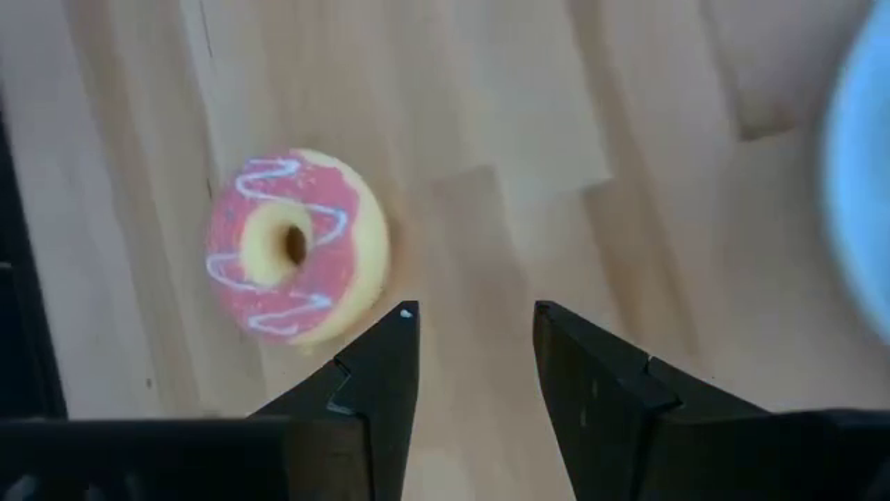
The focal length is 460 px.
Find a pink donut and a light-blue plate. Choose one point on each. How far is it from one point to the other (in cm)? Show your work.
Pink donut: pixel (295, 301), depth ≈ 18.0 cm
Light-blue plate: pixel (857, 125), depth ≈ 14.1 cm
Offset in the image plane ≈ 19.8 cm
Depth offset = 18.0 − 14.1 = 3.9 cm
Total distance = √(offset in the image plane² + depth offset²) = √(19.8² + 3.9²) = 20.2 cm
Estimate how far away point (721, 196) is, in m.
0.162
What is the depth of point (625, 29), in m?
0.169
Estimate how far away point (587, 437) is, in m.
0.077
